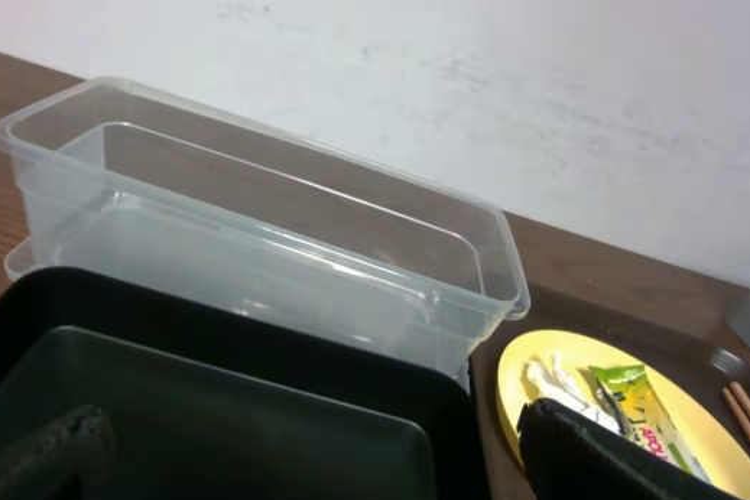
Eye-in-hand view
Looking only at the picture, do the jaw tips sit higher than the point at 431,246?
no
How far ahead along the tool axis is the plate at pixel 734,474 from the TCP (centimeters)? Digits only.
15.1
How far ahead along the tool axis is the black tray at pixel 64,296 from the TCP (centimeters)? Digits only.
16.6
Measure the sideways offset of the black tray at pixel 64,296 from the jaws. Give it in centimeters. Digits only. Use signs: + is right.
-14.6
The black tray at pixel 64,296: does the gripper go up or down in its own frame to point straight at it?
down
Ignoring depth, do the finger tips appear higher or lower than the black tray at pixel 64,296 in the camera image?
lower
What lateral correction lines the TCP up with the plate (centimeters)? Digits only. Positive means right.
+28.8
